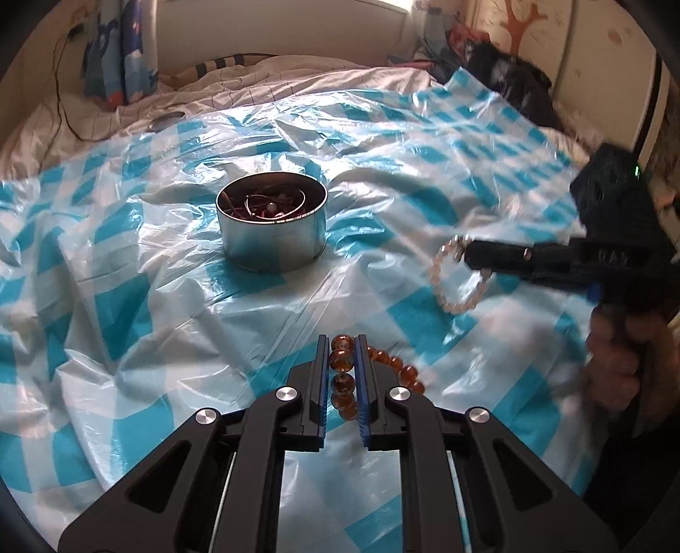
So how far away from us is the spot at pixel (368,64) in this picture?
96.0 cm
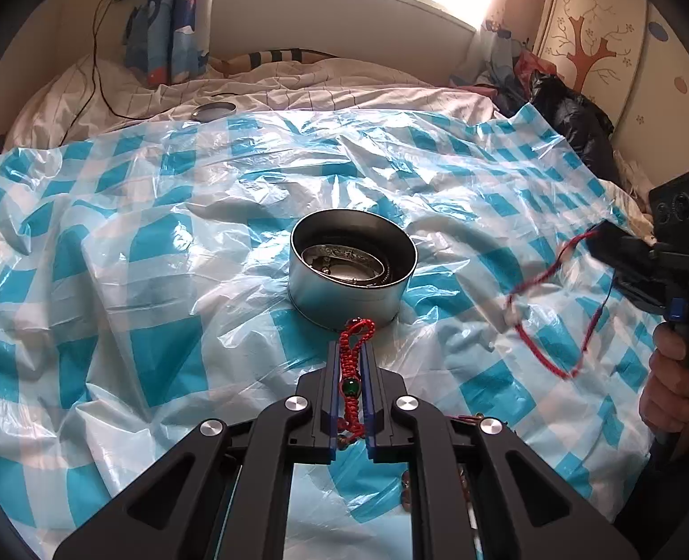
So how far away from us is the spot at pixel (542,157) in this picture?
61.7 cm
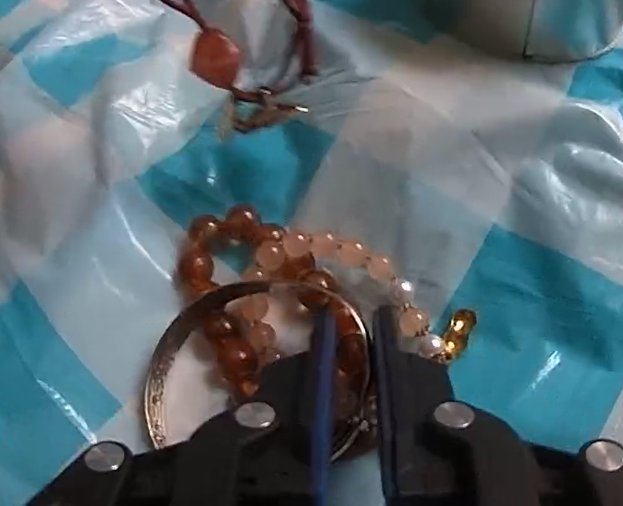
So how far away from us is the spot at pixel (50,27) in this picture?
22.1 cm
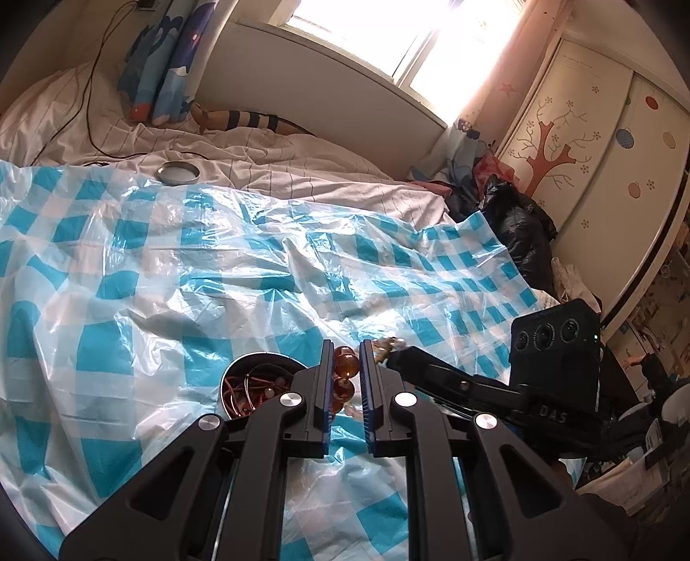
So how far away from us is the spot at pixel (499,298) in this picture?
71.4 cm
